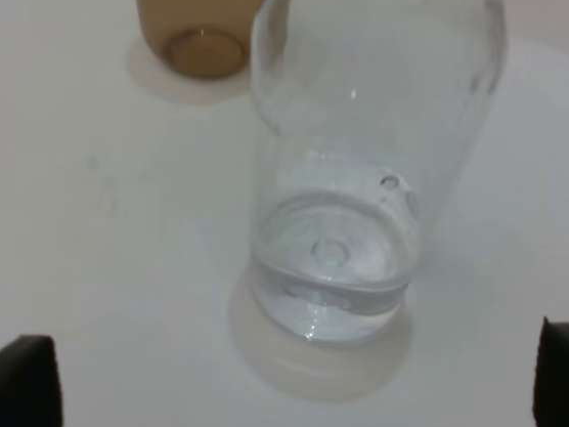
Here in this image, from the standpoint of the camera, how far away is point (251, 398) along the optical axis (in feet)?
0.659

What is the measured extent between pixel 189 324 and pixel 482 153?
0.157 meters

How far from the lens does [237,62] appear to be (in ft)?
0.987

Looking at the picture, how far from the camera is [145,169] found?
264 mm

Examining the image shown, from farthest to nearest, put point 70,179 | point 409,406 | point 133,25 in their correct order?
point 133,25 → point 70,179 → point 409,406

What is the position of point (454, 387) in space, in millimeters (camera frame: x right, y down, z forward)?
(56, 57, 208)

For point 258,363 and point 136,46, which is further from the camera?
point 136,46

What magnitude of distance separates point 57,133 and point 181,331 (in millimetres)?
118

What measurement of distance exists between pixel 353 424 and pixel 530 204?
130mm

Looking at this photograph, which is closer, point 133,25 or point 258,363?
point 258,363

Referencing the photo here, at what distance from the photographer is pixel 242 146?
27.7cm

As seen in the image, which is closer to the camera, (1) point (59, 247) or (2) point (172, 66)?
(1) point (59, 247)

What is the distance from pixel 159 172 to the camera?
264 millimetres

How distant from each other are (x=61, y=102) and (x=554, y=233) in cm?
22.4

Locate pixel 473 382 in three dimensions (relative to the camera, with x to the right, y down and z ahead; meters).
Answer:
(0.063, 0.056, 0.210)

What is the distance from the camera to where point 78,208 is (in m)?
0.249

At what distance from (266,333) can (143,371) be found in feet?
0.140

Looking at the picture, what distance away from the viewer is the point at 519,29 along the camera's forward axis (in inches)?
14.35

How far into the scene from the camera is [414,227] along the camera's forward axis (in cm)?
25.3

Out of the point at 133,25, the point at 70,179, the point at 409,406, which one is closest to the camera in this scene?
the point at 409,406

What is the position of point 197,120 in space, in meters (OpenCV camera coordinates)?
(-0.040, -0.043, 0.287)

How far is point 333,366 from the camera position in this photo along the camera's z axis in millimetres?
210

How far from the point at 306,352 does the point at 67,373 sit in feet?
0.260
